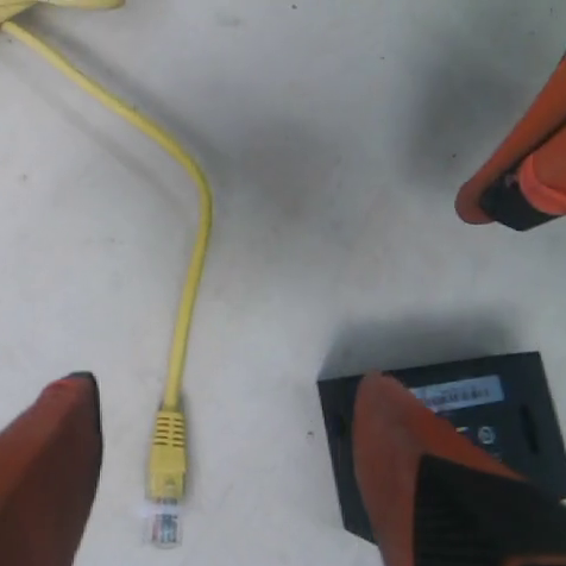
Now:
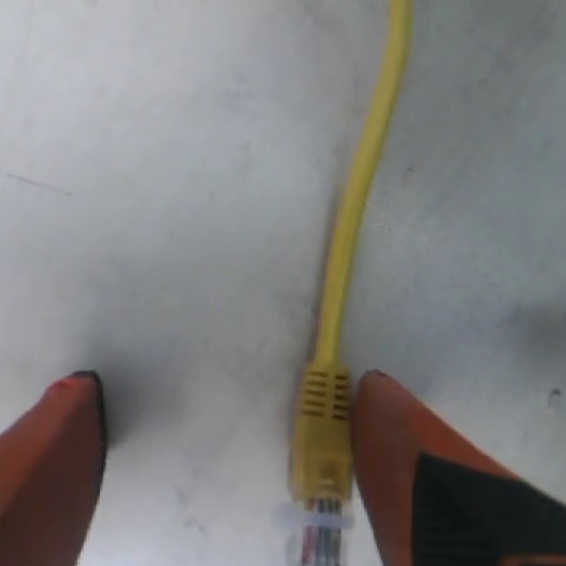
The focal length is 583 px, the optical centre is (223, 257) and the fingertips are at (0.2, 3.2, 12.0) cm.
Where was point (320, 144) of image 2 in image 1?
[164, 273]
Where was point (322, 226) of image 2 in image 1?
[165, 325]
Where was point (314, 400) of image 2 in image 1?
[161, 435]
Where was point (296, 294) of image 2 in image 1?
[147, 369]
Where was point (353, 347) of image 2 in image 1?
[184, 403]
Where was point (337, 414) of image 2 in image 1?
[176, 443]
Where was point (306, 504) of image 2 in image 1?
[155, 501]
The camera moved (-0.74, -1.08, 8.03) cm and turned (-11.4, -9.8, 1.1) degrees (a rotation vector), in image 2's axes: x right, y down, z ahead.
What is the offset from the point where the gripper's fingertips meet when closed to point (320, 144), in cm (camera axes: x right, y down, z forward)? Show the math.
In image 1: (164, 273)
Lens distortion: small
Without the rotation = (164, 273) rotated by (11.4, 9.8, -1.1) degrees = (263, 156)
Parallax in x = 263 - 320 = -57 px
Pixels from centre = 263 - 223 = 40 px
Depth = (focal length * move right - pixels from centre * move ahead) / parallax = (583 * (-0.74) - 40 * 8.03) / (-57) = (-431.42 - 321.2) / (-57) = -752.62 / (-57) = 13.2 cm
Right of the camera = (x - centre x) * depth / focal length = (320 - 223) * 13.2 / 583 = 2.2 cm
Down from the camera = (y - centre y) * depth / focal length = (144 - 257) * 13.2 / 583 = -2.6 cm
Offset = (right, down, depth) - fingertips = (2.2, -2.6, 13.2) - (0.2, 3.2, 12.0) = (2.0, -5.8, 1.2) cm
Between the fingers? no
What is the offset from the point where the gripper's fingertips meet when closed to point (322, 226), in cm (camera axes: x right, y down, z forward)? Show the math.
In image 1: (165, 325)
Lens distortion: small
Without the rotation = (165, 325) rotated by (11.4, 9.8, -1.1) degrees = (266, 208)
Parallax in x = 266 - 322 = -56 px
Pixels from centre = 266 - 223 = 43 px
Depth = (focal length * move right - pixels from centre * move ahead) / parallax = (583 * (-0.74) - 43 * 8.03) / (-56) = (-431.42 - 345.29) / (-56) = -776.71 / (-56) = 13.9 cm
Right of the camera = (x - centre x) * depth / focal length = (322 - 223) * 13.9 / 583 = 2.4 cm
Down from the camera = (y - centre y) * depth / focal length = (226 - 257) * 13.9 / 583 = -0.7 cm
Offset = (right, down, depth) - fingertips = (2.4, -0.7, 13.9) - (0.2, 3.2, 12.0) = (2.2, -3.9, 1.9) cm
Between the fingers? no
